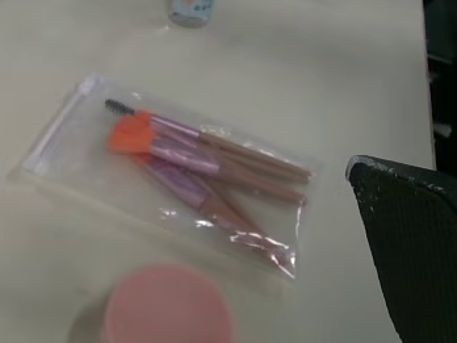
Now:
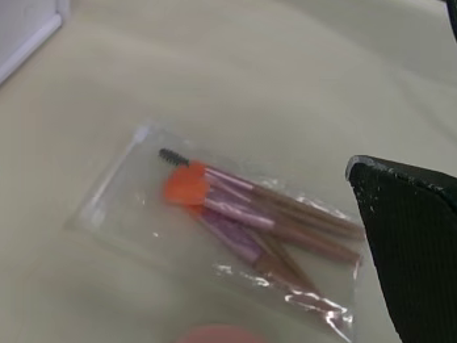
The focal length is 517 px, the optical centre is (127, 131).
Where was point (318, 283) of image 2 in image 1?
[262, 223]
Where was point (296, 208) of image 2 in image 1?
[242, 153]
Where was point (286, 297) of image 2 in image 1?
[231, 238]
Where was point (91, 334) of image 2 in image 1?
[35, 279]
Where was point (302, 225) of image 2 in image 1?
[248, 169]
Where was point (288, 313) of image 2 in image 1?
[232, 252]
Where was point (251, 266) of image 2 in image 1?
[196, 209]
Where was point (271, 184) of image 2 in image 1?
[217, 132]
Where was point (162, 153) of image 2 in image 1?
[108, 103]
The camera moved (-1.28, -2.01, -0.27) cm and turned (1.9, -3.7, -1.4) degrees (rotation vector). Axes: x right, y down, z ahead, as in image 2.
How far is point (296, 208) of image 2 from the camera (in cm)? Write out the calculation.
Same point in image 1: (242, 153)
Lens distortion: small
With the camera's turn undone = (242, 153) rotated by (-1.9, 3.7, 1.4) degrees = (277, 174)
Parallax in y = 174 − 208 = -34 px
Pixels from centre = 174 − 131 = 43 px
Depth = (focal length × move down − pixels from centre × move ahead) ÷ parallax = (517 × (-2.01) − 43 × (-0.27)) ÷ (-34) = (-1039.17 − (-11.61)) ÷ (-34) = -1027.56 ÷ (-34) = 30.2 cm
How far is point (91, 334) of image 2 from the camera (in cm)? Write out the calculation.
Same point in image 1: (35, 279)
Lens distortion: small
With the camera's turn undone = (35, 279) rotated by (-1.9, 3.7, 1.4) degrees = (65, 294)
Parallax in y = 294 − 334 = -40 px
Pixels from centre = 294 − 131 = 163 px
Depth = (focal length × move down − pixels from centre × move ahead) ÷ parallax = (517 × (-2.01) − 163 × (-0.27)) ÷ (-40) = (-1039.17 − (-44.01)) ÷ (-40) = -995.16 ÷ (-40) = 24.9 cm
